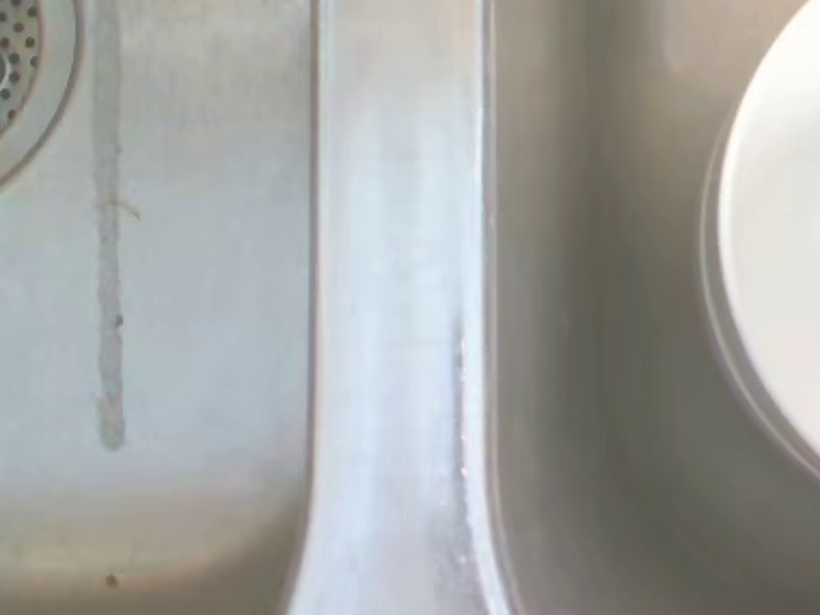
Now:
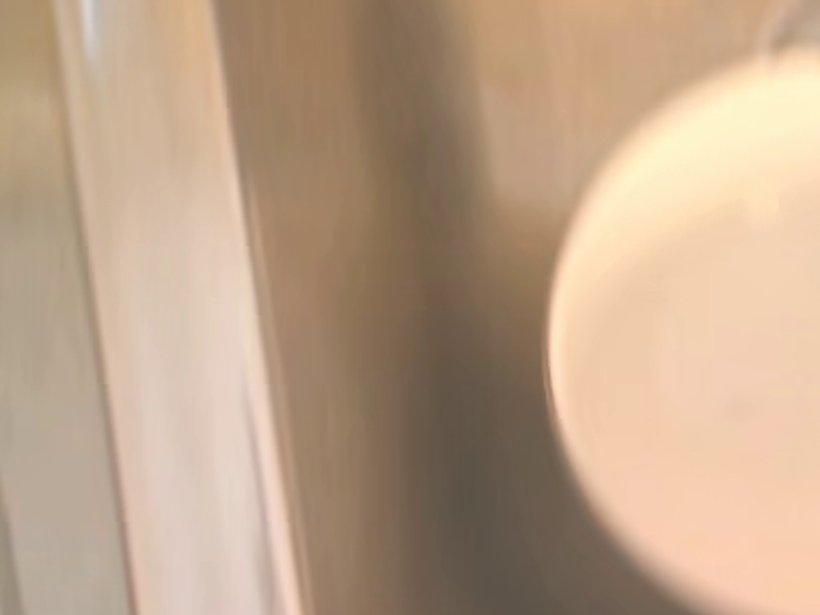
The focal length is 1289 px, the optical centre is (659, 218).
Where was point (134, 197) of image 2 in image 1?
out of view
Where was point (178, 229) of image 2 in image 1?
out of view
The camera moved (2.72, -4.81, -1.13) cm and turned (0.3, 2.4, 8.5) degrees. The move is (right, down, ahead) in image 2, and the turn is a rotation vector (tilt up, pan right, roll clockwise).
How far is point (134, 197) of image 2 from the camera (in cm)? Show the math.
Match in image 1: out of view, so can't triangulate
Depth by eye ≈ 22.7 cm
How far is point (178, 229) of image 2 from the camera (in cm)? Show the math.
Match in image 1: out of view, so can't triangulate
Depth by eye ≈ 22.7 cm
